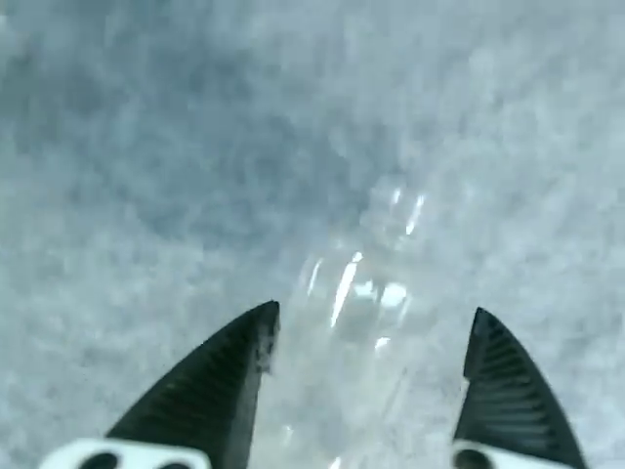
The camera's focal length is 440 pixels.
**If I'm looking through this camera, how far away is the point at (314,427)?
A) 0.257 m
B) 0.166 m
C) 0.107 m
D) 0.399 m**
B)

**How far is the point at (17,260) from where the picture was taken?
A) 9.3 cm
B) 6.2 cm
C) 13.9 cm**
C)

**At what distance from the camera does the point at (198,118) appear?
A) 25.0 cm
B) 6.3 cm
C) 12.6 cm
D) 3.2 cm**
C)

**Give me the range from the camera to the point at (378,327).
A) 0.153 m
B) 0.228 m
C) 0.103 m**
A)

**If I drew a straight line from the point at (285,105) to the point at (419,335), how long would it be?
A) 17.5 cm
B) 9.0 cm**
B)

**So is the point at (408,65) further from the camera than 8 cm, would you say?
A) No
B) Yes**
B)

